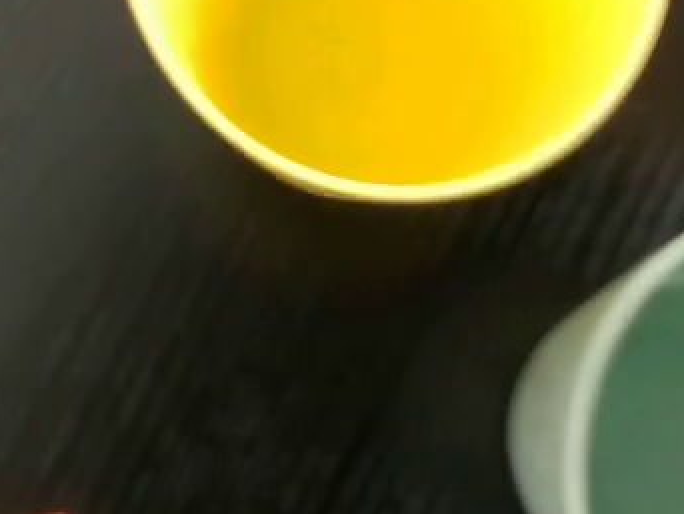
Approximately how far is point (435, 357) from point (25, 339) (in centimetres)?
8.2

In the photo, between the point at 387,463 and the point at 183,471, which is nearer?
the point at 387,463

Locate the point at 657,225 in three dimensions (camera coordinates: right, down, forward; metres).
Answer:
(0.066, -0.007, 0.254)

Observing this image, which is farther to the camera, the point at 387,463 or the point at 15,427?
the point at 15,427

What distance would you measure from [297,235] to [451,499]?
0.201ft

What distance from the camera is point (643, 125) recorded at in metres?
0.257

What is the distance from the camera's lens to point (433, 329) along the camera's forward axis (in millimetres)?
249

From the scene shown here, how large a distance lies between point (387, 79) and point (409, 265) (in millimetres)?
39

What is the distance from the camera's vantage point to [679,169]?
0.256m

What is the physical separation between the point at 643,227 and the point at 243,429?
0.093 meters

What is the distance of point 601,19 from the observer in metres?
0.180

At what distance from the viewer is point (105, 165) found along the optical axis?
0.828 feet

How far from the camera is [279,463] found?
0.244 meters

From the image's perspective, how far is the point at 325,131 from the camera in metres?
0.246

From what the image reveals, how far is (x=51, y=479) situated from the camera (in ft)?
0.792

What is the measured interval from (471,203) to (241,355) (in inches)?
2.23

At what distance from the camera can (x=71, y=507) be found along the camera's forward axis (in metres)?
0.240

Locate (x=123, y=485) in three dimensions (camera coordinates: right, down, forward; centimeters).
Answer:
(-4.3, 4.4, 24.2)

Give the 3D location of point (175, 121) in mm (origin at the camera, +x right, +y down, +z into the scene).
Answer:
(-35, -28, 254)
